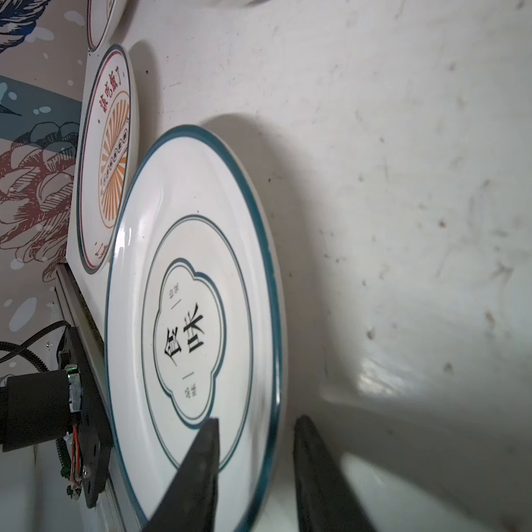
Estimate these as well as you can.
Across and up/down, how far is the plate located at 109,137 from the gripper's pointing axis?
Left by 139 millimetres / up by 58 millimetres.
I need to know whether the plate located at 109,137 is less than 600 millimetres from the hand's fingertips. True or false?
True.
